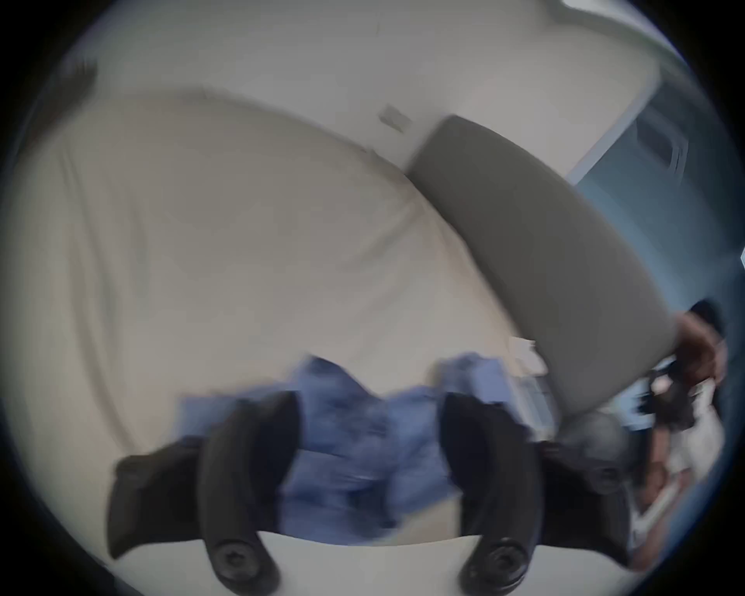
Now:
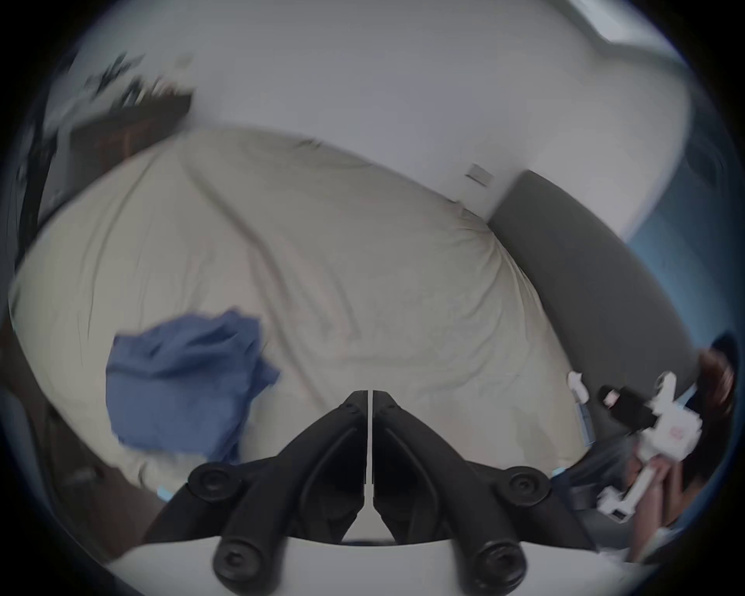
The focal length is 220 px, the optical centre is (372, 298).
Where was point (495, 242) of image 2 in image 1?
[412, 191]
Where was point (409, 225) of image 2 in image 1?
[287, 164]
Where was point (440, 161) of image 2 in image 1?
[350, 105]
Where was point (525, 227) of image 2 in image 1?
[448, 172]
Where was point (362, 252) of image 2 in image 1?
[199, 195]
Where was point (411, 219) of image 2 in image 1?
[294, 158]
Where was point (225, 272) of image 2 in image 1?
out of view
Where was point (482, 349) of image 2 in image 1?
[372, 312]
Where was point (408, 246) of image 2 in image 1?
[274, 184]
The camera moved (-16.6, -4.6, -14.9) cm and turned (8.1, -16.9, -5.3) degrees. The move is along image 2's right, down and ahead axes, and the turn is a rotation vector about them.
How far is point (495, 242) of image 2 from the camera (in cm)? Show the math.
In image 1: (412, 191)
Lens distortion: too large to triangulate
Depth by eye ~ 112.8 cm
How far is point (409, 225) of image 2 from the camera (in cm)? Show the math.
In image 1: (287, 164)
Lens distortion: too large to triangulate
Depth by eye ~ 74.0 cm
